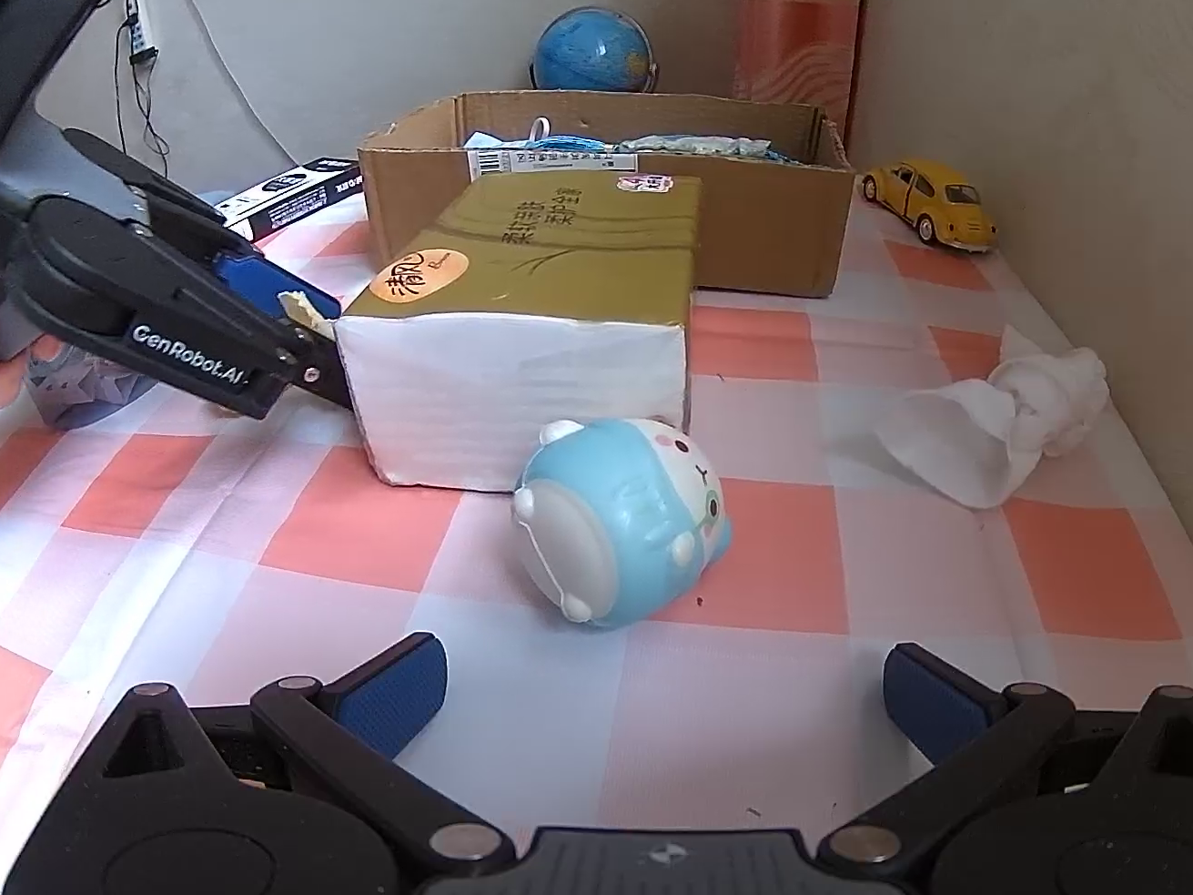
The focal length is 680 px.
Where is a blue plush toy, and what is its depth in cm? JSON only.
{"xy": [621, 521], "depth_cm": 13.7}
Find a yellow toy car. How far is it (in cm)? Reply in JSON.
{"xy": [932, 200], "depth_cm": 36.3}
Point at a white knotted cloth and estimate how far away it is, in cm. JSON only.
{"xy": [1001, 420], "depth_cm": 19.1}
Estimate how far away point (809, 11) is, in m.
0.68
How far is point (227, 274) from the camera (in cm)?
19.4
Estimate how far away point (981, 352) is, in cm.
27.2
